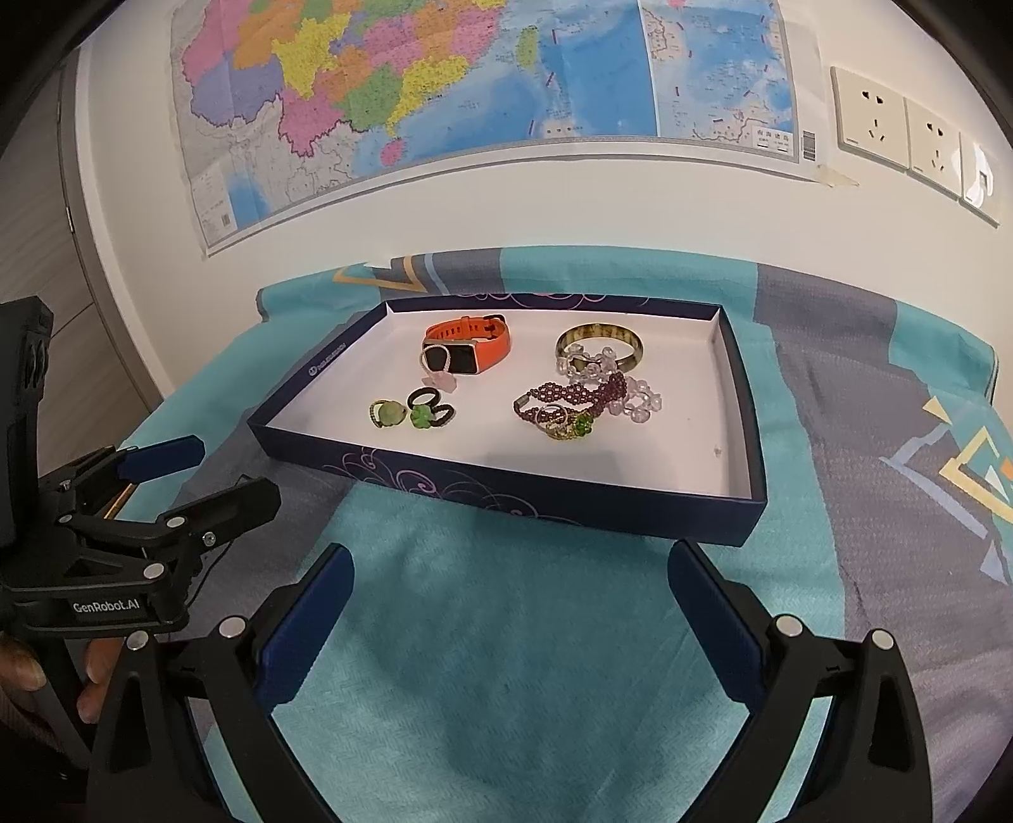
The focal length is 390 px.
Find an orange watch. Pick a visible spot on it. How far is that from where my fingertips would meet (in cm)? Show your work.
Where the fingertips would meet: at (511, 544), depth ≈ 12.9 cm
Orange watch: at (476, 344), depth ≈ 25.6 cm
Ahead = object depth - fingertip depth = 25.6 - 12.9 = 12.7 cm
Right of the fingertips ≈ -2.3 cm
Down from the fingertips ≈ -10.0 cm
Total distance = √(ahead² + right² + down²) = √(12.7² + (-2.3)² + (-10.0)²) = 16.3 cm
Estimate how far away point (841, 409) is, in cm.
18.7
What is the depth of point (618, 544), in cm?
15.6
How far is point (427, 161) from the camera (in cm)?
33.1
